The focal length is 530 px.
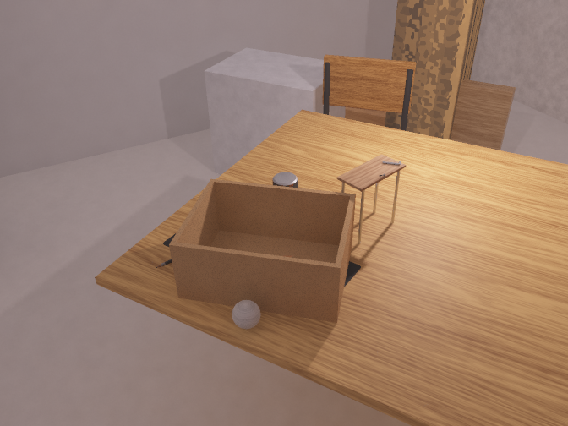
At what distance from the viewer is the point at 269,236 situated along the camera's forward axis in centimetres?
152.9

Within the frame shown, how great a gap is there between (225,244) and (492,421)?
79.4cm

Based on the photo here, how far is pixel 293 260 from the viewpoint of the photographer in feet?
3.882

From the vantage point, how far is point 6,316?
231.7cm

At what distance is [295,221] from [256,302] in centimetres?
29.2

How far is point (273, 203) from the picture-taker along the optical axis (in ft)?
4.788

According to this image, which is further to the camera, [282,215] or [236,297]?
[282,215]

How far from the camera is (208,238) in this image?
4.824 feet

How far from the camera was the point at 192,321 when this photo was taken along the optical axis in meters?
1.276

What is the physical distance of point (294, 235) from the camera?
1.507 m

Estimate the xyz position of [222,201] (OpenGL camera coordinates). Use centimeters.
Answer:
(-17.3, 3.2, -149.5)

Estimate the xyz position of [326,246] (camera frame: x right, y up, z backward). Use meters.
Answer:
(0.118, -0.093, -1.490)

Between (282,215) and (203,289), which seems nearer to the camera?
(203,289)

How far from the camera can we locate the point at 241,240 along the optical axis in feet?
4.978

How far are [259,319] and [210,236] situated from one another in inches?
13.77

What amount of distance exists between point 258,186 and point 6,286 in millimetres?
1668

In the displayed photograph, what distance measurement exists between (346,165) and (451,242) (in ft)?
1.653

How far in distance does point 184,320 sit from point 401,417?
1.788 feet

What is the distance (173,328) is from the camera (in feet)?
7.381

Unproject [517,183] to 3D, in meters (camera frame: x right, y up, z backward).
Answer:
(0.752, 0.094, -1.746)
